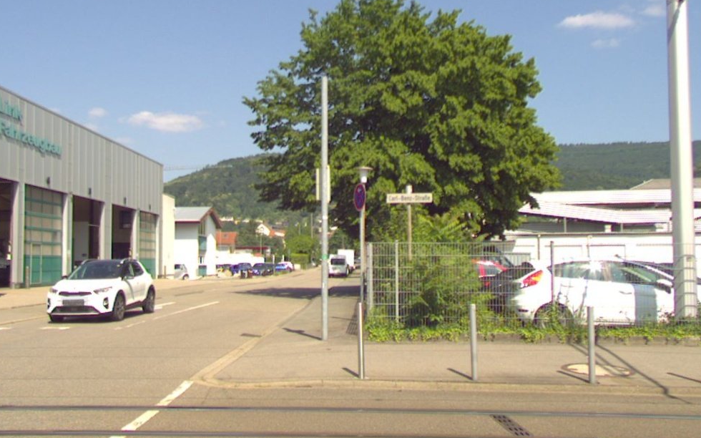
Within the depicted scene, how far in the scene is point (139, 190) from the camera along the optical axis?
4820 cm

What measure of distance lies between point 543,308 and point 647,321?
5.58 ft

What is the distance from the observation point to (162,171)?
176 feet

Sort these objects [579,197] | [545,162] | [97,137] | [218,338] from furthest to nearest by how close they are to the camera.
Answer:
[579,197]
[97,137]
[545,162]
[218,338]

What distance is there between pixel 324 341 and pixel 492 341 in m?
2.77

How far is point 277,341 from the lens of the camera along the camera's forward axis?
1317cm

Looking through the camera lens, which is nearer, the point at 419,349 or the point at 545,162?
the point at 419,349

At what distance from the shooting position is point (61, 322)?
1715 cm

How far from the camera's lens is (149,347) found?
12212mm

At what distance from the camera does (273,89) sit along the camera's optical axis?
31.1m

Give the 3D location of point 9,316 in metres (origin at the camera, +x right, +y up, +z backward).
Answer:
(-9.36, -2.62, -18.68)

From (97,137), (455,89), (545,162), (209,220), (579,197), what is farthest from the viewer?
(579,197)

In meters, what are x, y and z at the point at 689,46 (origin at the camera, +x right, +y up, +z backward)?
(5.56, 2.77, -12.59)

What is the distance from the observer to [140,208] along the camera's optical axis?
48.2m

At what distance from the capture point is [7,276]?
33.2 meters

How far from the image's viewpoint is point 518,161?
26737mm

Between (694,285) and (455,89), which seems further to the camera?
(455,89)

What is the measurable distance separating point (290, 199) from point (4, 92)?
1335 cm

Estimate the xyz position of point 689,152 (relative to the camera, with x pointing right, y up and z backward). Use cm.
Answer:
(545, 104, -1232)

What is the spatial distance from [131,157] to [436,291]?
126ft

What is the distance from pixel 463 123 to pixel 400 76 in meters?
3.06

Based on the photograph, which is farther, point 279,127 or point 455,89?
point 279,127

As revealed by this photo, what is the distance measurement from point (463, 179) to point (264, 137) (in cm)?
815
